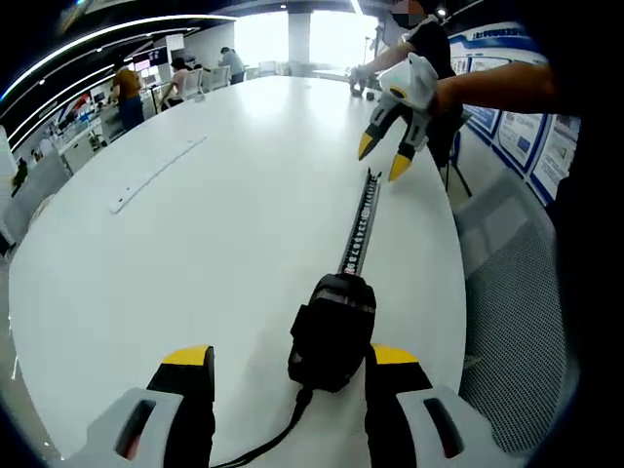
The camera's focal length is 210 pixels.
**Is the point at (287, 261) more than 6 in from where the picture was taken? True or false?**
true

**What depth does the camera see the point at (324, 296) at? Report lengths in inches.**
about 4.6 in

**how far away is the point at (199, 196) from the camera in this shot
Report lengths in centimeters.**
about 28.8 cm

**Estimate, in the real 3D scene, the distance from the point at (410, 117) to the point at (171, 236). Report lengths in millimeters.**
about 393 mm

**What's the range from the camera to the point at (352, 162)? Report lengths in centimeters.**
about 37.2 cm

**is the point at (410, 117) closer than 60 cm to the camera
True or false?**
true

